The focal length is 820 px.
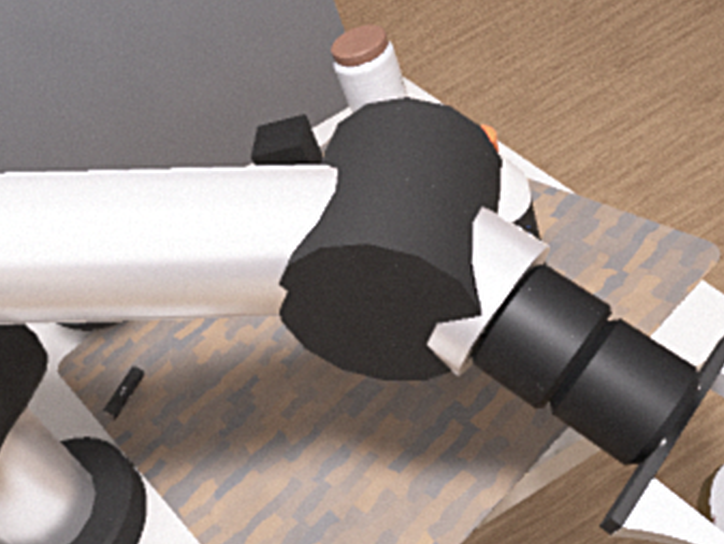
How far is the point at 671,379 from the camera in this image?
0.396 m

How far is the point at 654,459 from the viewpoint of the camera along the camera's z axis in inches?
15.68

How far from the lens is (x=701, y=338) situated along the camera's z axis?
0.609 m

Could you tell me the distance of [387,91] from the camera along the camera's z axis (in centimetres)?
86.6

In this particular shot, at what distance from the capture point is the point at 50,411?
74.8 centimetres

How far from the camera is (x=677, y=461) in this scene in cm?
131.2

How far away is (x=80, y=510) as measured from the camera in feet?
1.958

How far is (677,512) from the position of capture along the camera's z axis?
38.9cm

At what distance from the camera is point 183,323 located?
778 mm
